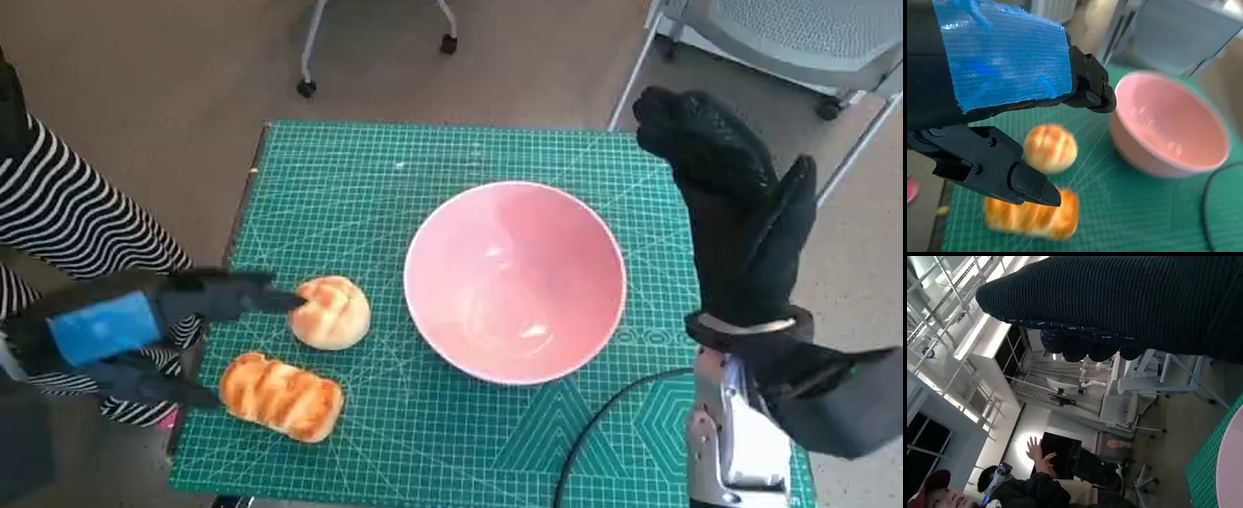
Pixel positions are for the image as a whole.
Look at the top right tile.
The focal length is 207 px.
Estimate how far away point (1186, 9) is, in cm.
89.2
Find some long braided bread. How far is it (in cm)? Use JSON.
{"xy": [1033, 216], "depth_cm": 21.9}
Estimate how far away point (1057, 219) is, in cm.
22.6
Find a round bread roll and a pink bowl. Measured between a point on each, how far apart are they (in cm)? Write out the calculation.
Round bread roll: pixel (1050, 149), depth: about 28.1 cm
Pink bowl: pixel (1169, 123), depth: about 40.8 cm
Difference in the image plane: about 22.5 cm
Depth difference = 40.8 - 28.1 = 12.7 cm
Straight-line distance = sqrt(difference in the image plane^2 + depth difference^2) = sqrt(22.5^2 + 12.7^2) = 25.8 cm
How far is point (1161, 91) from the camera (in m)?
0.403
